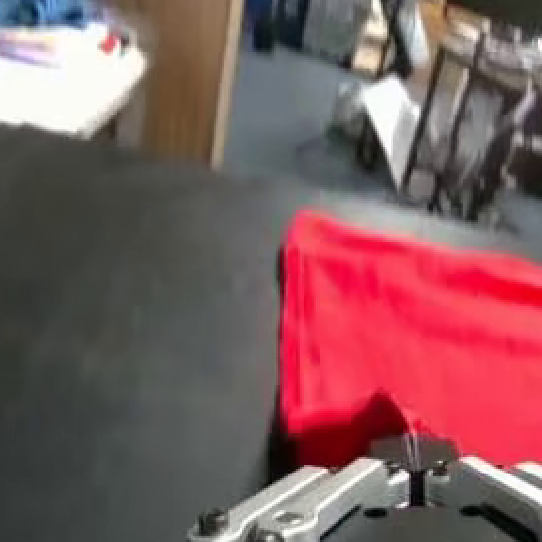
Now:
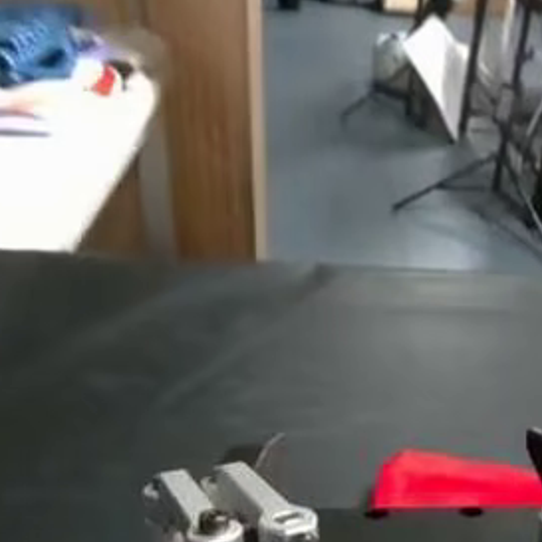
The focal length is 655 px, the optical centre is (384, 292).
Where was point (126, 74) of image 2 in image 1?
[124, 43]
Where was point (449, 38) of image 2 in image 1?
[404, 97]
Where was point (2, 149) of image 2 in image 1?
[24, 71]
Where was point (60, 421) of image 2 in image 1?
[73, 208]
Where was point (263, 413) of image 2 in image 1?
[205, 232]
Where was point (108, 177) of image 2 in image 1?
[104, 106]
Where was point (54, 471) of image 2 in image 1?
[70, 227]
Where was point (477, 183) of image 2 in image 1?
hidden
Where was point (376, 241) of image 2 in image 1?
hidden
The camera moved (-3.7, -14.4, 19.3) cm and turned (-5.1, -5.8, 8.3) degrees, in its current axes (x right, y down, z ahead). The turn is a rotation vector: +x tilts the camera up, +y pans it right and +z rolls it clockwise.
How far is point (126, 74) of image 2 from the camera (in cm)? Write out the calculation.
Match in image 1: (124, 43)
Lens distortion: small
With the camera's turn undone = (124, 43) rotated by (5.1, 5.8, -8.3) degrees = (153, 21)
Parallax in y = 21 - 74 = -53 px
Pixels from centre = 21 - 292 = -271 px
Depth = (focal length × move down - pixels from centre × move ahead) / parallax = (655 × (-14.4) - (-271) × 19.3) / (-53) = (-9432 - (-5230.3)) / (-53) = -4201.7 / (-53) = 79.3 cm
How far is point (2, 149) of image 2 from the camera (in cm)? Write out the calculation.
Match in image 1: (24, 71)
Lens distortion: small
With the camera's turn undone = (24, 71) rotated by (5.1, 5.8, -8.3) degrees = (66, 67)
Parallax in y = 67 - 149 = -82 px
Pixels from centre = 67 - 292 = -225 px
Depth = (focal length × move down - pixels from centre × move ahead) / parallax = (655 × (-14.4) - (-225) × 19.3) / (-82) = (-9432 - (-4342.5)) / (-82) = -5089.5 / (-82) = 62.1 cm
